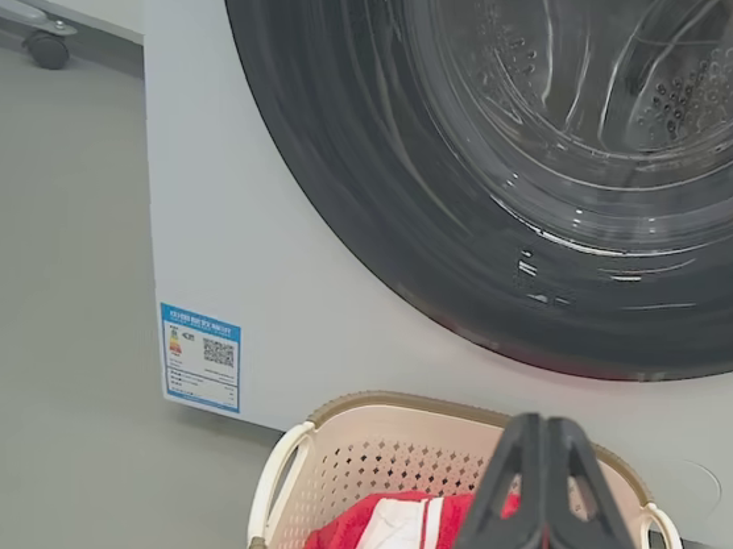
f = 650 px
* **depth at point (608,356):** 42.3 centimetres
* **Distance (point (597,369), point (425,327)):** 13.8 centimetres
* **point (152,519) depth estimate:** 55.7 centimetres
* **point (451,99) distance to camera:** 43.5 centimetres
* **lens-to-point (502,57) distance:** 42.5 centimetres
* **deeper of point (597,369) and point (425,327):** point (425,327)
